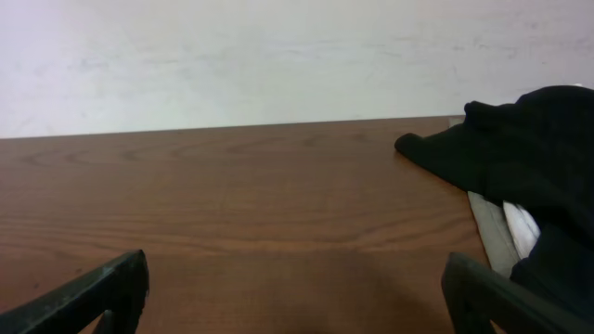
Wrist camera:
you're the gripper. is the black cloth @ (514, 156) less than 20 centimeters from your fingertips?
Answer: No.
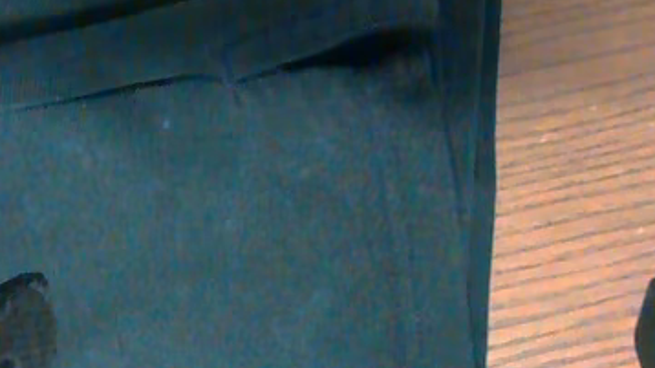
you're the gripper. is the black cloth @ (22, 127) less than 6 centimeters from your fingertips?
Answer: No.
